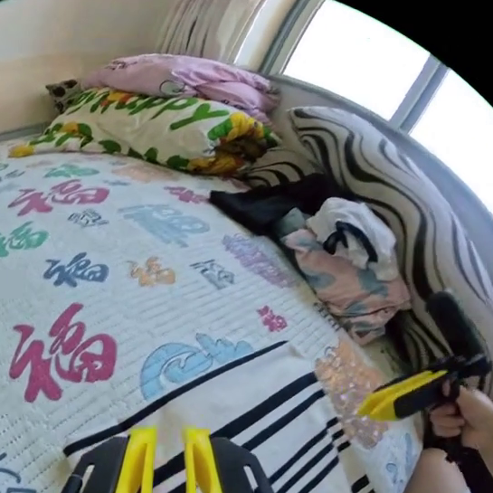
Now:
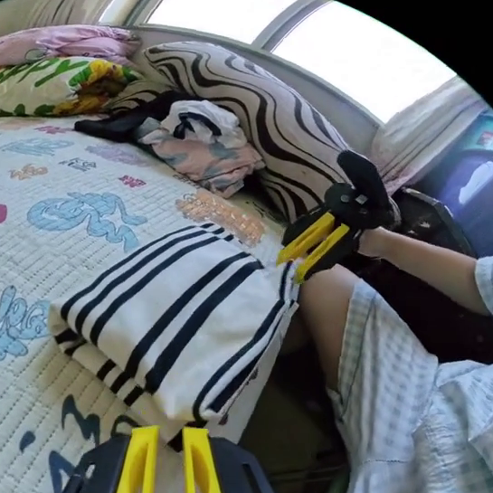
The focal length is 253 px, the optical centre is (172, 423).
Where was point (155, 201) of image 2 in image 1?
[295, 366]
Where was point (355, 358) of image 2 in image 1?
out of view
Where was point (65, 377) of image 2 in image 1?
out of view
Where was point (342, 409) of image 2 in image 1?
out of view
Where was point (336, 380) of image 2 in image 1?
out of view
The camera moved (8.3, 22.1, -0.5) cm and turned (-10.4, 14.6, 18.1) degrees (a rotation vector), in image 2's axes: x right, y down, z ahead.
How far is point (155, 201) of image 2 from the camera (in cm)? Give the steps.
In image 1: (295, 366)
Lens distortion: too large to triangulate
Depth by eye ~ 36.1 cm
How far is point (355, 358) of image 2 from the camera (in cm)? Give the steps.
In image 1: out of view, so can't triangulate
Depth by eye ~ 36.7 cm
